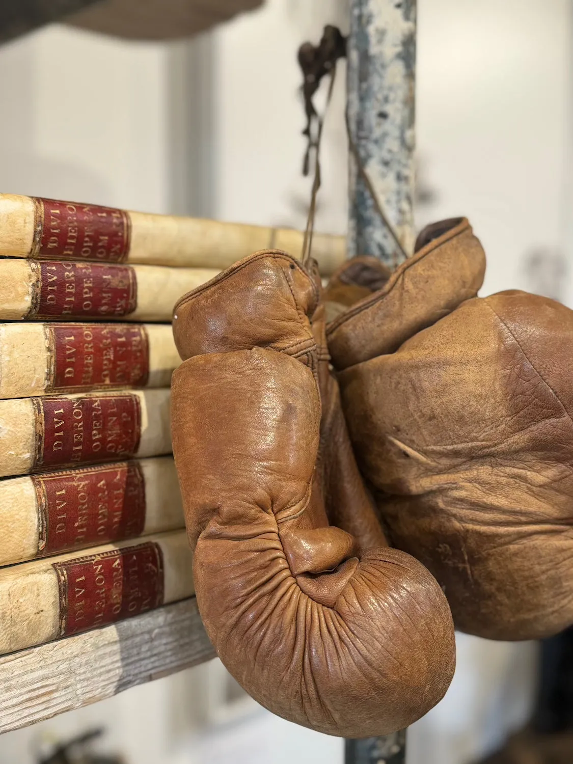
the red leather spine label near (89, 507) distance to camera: 62 centimeters
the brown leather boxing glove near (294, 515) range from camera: 54 centimeters
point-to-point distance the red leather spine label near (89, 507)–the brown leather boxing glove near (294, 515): 15 centimeters
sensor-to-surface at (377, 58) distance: 74 centimeters
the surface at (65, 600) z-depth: 60 centimeters
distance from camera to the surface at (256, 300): 56 centimeters
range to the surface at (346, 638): 52 centimeters
